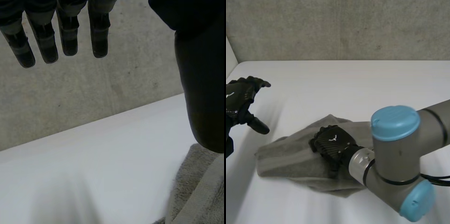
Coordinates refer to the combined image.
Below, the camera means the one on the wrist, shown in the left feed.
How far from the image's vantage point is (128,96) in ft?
2.573

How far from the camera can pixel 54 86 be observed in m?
0.674

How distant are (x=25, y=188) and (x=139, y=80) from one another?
58.9 cm

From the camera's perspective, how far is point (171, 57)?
32.32 inches

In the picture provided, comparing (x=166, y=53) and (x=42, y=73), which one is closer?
(x=42, y=73)

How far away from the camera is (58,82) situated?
67.6 cm

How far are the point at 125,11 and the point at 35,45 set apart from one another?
0.367 metres

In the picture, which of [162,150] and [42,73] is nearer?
[162,150]

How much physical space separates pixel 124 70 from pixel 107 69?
73 mm

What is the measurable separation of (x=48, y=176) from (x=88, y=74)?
42.3cm

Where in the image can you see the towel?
[215, 191]

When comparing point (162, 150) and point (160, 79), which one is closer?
point (162, 150)

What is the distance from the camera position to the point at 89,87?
2.360ft

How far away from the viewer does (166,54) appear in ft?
2.655

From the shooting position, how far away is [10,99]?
2.066ft

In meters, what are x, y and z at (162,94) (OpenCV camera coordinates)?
(0.226, -0.077, 0.840)

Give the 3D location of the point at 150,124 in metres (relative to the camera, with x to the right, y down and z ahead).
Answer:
(0.118, 0.040, 0.576)

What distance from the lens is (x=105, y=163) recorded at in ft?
1.364
